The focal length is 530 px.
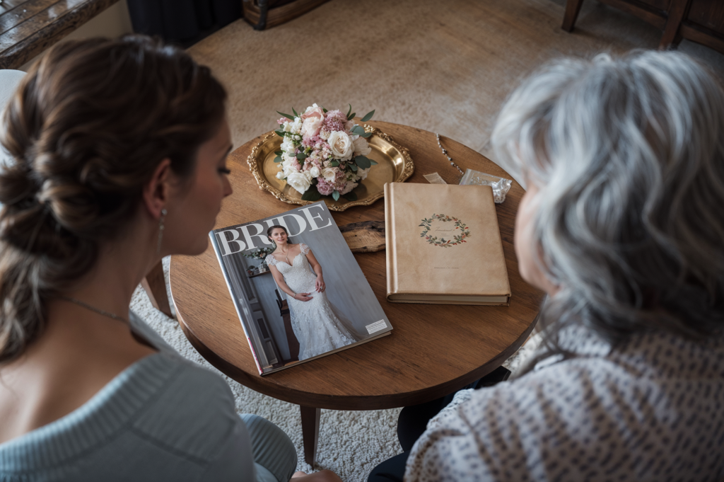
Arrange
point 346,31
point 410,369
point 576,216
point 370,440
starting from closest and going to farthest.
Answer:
1. point 576,216
2. point 410,369
3. point 370,440
4. point 346,31

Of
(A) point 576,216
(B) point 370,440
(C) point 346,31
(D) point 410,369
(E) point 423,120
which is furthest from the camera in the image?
(C) point 346,31

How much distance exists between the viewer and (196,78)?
2.45 feet

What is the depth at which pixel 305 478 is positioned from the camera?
3.57ft

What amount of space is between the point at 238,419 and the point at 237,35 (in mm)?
2523

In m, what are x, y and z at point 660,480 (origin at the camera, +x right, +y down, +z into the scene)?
(0.35, 0.28, 0.62)

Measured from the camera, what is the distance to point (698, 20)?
2.51 m

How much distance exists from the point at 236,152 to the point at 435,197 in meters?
0.56

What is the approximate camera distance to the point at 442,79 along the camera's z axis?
2676 millimetres

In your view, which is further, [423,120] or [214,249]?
[423,120]

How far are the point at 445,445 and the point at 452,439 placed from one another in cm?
2

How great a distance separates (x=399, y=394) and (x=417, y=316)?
0.59 ft

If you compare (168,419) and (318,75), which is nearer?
(168,419)

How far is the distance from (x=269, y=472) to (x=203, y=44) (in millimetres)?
2371

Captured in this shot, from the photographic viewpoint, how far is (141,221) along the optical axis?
0.78m

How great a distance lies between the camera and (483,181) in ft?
4.51

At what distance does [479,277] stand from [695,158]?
1.98 feet

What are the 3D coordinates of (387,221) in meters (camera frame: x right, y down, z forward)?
(0.06, -0.04, 1.23)

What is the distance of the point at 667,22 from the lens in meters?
2.59

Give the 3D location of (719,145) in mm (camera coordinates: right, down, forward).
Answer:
(391, -105, 577)

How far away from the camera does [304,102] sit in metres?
2.49

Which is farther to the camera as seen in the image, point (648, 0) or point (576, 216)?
point (648, 0)

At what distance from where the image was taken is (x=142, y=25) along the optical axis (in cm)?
251
